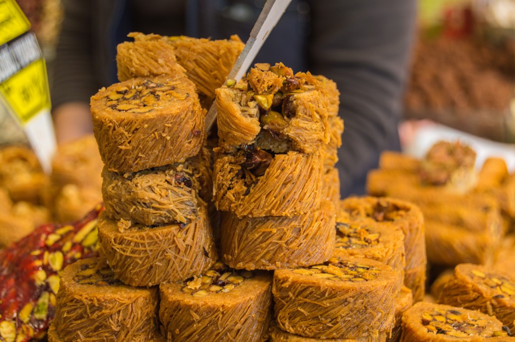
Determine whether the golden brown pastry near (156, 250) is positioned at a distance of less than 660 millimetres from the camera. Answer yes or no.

yes

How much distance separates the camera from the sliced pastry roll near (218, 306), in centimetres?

34.7 centimetres

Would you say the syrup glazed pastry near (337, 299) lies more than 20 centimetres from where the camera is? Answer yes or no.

yes

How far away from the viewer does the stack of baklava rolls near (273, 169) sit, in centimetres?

34.5 centimetres

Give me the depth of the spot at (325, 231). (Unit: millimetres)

364 millimetres

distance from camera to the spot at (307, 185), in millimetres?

353 millimetres

